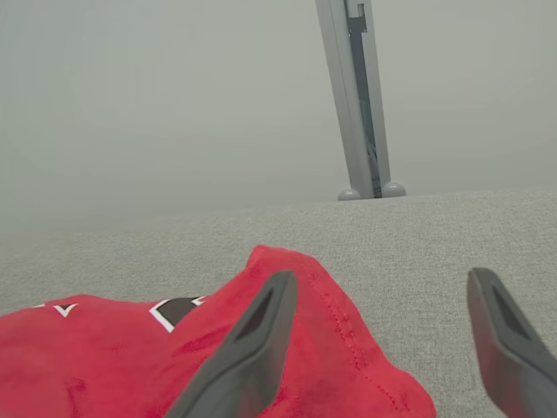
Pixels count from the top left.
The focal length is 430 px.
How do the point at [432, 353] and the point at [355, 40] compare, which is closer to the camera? the point at [432, 353]
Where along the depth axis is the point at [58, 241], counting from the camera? 45.6 cm
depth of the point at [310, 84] 64.3 cm
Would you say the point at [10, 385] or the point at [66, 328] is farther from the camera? the point at [66, 328]
